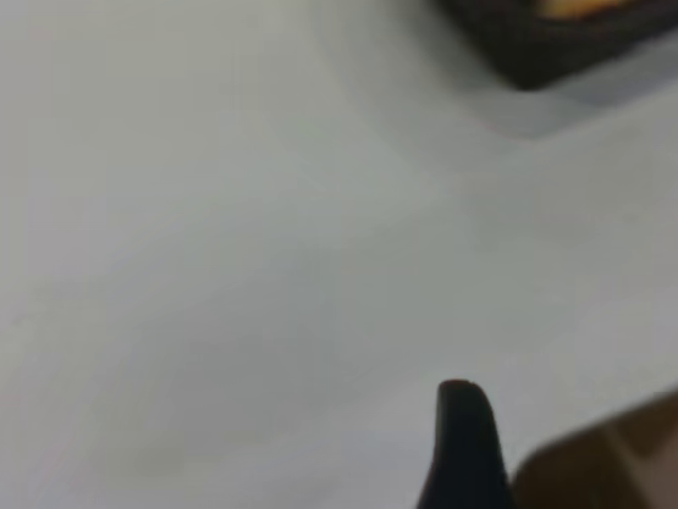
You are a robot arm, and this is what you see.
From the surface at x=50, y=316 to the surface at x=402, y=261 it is 22.2 cm.
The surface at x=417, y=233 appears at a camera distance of 49.0 cm.
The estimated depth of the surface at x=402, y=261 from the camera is 48.1 cm.
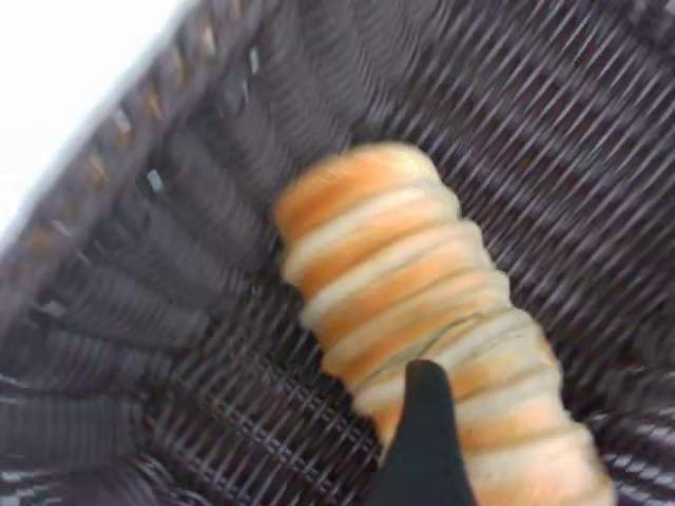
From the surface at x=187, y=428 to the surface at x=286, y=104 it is 15.7 cm.
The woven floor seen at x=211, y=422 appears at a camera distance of 31.7 cm.
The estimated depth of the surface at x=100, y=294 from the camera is 25.4 cm.
